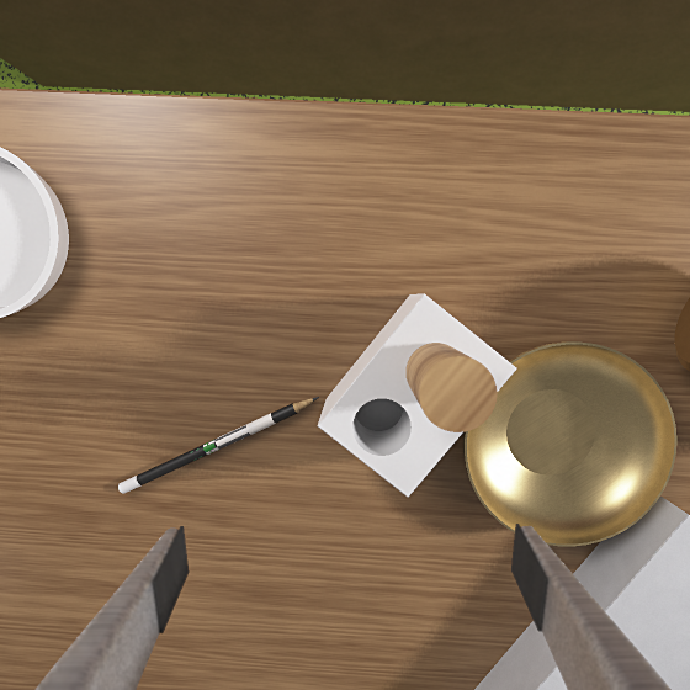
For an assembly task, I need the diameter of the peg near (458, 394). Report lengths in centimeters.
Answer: 2.9
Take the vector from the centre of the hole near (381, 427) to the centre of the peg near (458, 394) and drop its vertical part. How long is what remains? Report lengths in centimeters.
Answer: 3.7
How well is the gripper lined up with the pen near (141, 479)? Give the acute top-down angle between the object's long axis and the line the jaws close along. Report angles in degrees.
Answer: 25
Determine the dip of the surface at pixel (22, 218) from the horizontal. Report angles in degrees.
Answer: 0
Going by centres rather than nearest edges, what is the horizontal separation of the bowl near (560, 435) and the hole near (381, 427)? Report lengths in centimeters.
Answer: 10.9
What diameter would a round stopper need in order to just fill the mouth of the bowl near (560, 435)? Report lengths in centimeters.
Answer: 11.5
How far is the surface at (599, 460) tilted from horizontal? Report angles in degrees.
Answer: 22
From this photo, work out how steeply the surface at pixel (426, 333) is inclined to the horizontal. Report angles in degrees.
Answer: 0
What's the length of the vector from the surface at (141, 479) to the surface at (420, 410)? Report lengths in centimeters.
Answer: 18.7
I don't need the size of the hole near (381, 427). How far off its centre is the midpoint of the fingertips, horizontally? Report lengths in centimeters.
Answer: 1.4
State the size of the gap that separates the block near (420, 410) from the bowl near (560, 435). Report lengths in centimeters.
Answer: 0.5
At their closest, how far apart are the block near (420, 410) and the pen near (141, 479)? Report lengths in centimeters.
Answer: 0.4
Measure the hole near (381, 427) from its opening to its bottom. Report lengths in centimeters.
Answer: 4.5
